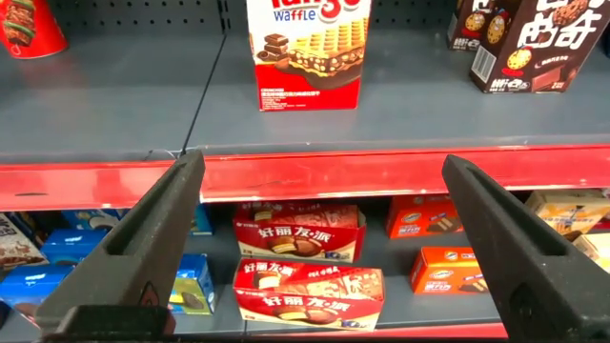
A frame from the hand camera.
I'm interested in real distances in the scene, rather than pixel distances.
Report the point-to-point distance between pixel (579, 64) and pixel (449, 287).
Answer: ~42.7 centimetres
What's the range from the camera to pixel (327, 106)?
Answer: About 31.6 centimetres from the camera.
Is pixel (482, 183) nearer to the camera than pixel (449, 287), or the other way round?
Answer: pixel (482, 183)
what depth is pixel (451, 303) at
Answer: 59.3 centimetres, roughly.
